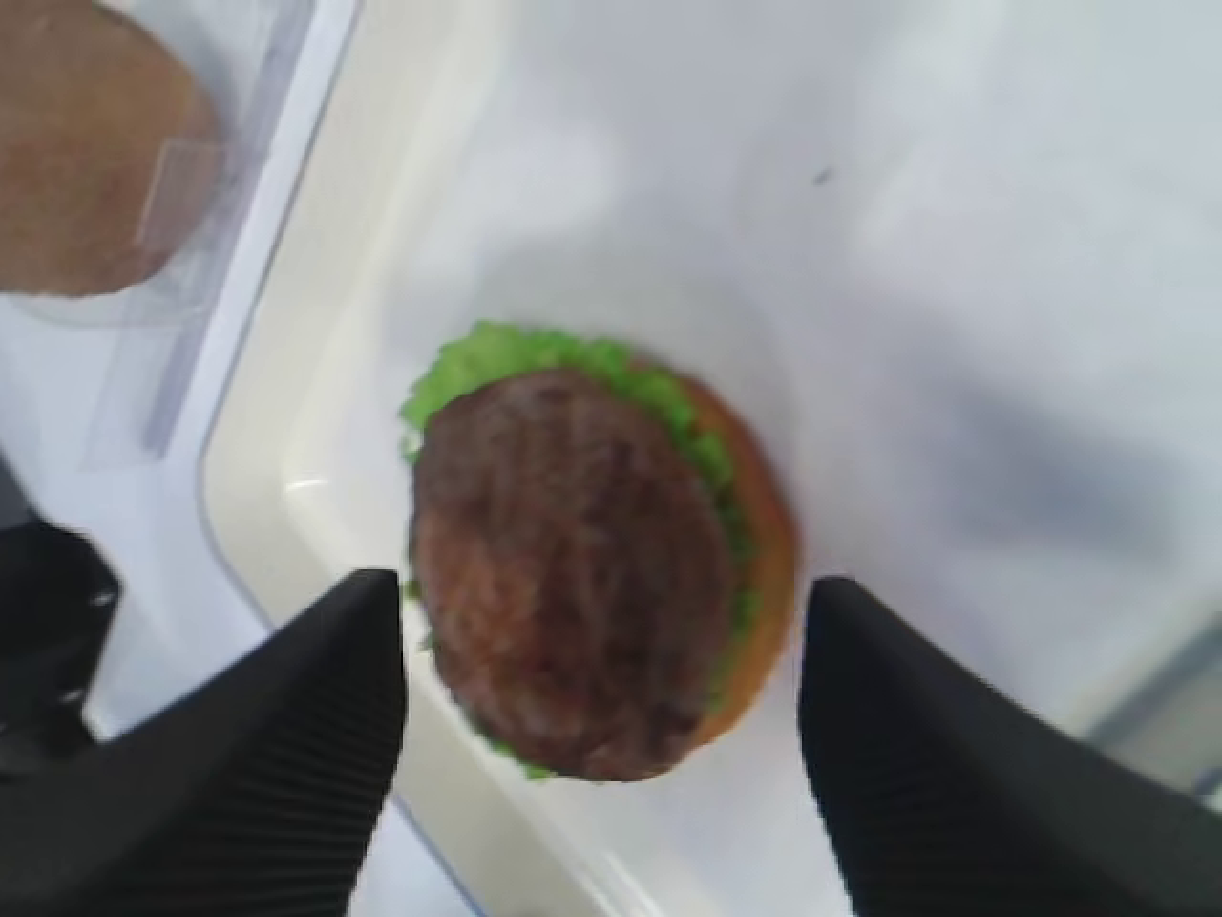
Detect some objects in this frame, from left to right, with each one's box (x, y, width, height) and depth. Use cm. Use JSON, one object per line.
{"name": "brown patty", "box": [0, 0, 221, 296], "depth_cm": 28.9}
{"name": "clear plastic container", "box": [0, 0, 355, 466], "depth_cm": 31.9}
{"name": "brown patty", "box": [411, 371, 324, 410], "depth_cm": 20.2}

